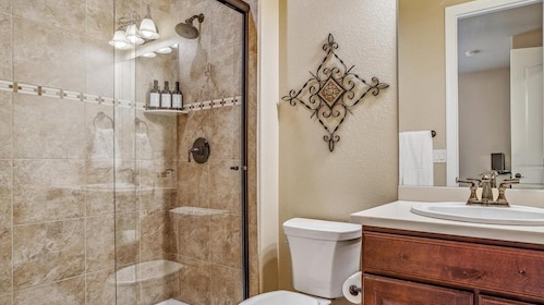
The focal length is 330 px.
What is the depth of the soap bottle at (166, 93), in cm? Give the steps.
Edges: (166, 80), (166, 109)
Actual size: about 18.3 cm
Size in pixels = 109 - 80 = 29 px
Distance = focal length * actual size / size in pixels = 330 * 18.3 / 29 = 208.2 cm
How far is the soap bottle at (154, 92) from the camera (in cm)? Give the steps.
Edges: (155, 79), (153, 109)
Actual size: about 18.6 cm
Size in pixels = sqrt((155 - 153)^2 + (109 - 79)^2) = 30 px
Distance = focal length * actual size / size in pixels = 330 * 18.6 / 30 = 204.6 cm
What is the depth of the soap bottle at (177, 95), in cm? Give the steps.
Edges: (177, 81), (177, 110)
Actual size: about 18.9 cm
Size in pixels = 110 - 81 = 29 px
Distance = focal length * actual size / size in pixels = 330 * 18.9 / 29 = 215.1 cm
